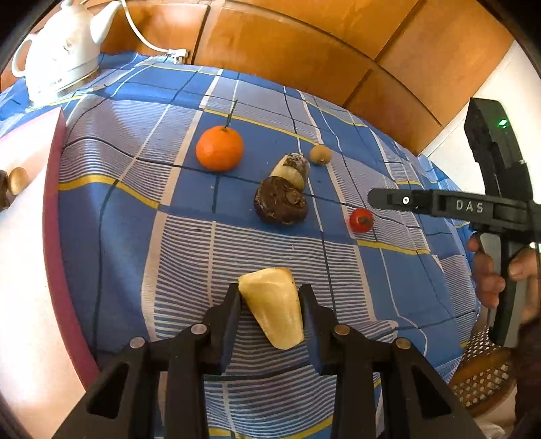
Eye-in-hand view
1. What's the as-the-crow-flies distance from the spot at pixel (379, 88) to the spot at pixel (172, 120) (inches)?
20.0
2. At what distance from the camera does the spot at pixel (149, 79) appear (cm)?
21.0
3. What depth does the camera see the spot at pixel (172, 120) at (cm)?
18.5
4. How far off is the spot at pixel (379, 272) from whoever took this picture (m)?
0.187
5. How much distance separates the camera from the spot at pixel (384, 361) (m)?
0.060
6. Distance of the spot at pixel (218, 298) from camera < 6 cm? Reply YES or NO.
NO
